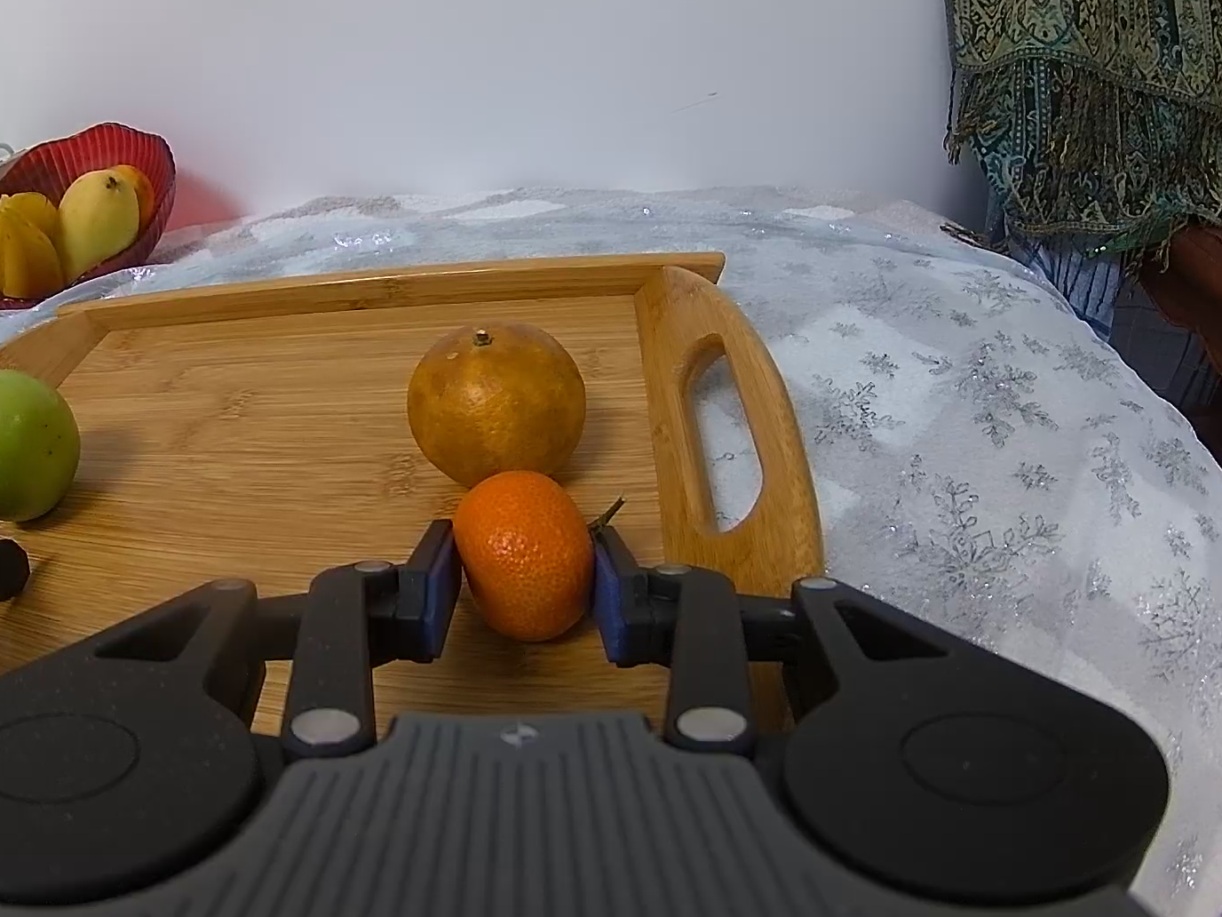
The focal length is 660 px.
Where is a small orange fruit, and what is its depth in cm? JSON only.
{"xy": [521, 538], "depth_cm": 12.5}
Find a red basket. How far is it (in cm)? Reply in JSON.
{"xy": [48, 168], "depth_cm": 52.2}
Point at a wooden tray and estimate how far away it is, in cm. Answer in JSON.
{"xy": [245, 437], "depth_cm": 24.5}
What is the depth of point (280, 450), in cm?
23.7
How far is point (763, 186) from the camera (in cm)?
55.7
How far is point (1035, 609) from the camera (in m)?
0.15
